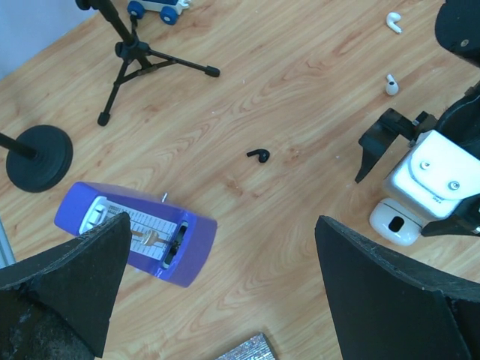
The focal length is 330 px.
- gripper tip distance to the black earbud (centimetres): 28.9
